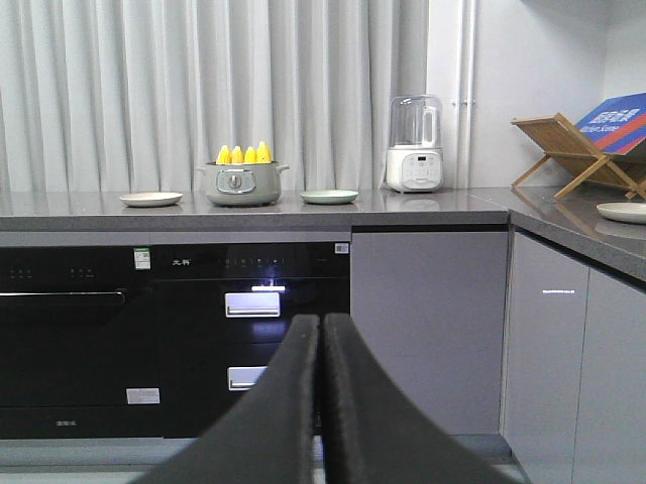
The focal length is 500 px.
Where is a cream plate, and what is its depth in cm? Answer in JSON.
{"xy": [622, 211], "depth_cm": 124.7}
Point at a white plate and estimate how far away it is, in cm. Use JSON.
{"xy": [146, 199], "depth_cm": 162.1}
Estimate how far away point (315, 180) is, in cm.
208.9
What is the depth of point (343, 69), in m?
2.02
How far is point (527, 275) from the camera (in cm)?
137.2
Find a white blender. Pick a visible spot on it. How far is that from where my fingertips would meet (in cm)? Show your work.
Where the fingertips would meet: pixel (325, 350), depth ≈ 12.0 cm
White blender: pixel (414, 160), depth ≈ 185.3 cm
Ahead = object depth - fingertip depth = 185.3 - 12.0 = 173.3 cm
Right of the fingertips ≈ 32.8 cm
Down from the fingertips ≈ -27.0 cm
Total distance = √(ahead² + right² + down²) = √(173.3² + 32.8² + (-27.0)²) = 178.4 cm
